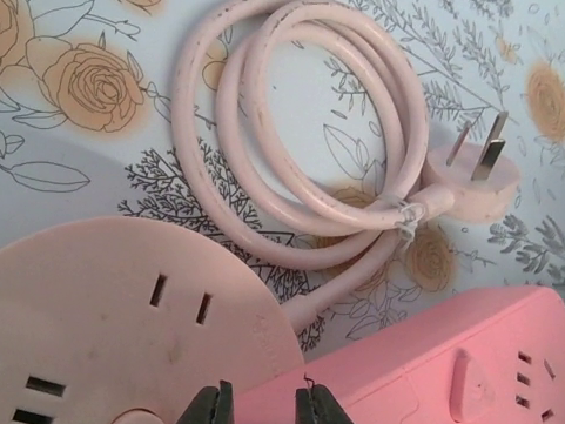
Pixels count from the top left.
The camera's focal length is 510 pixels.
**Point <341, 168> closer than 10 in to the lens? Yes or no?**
yes

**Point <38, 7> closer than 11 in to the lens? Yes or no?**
yes

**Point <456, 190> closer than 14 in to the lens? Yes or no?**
yes

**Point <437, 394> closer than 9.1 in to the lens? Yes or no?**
yes

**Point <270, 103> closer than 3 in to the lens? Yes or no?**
no

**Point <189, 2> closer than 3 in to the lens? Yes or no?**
no

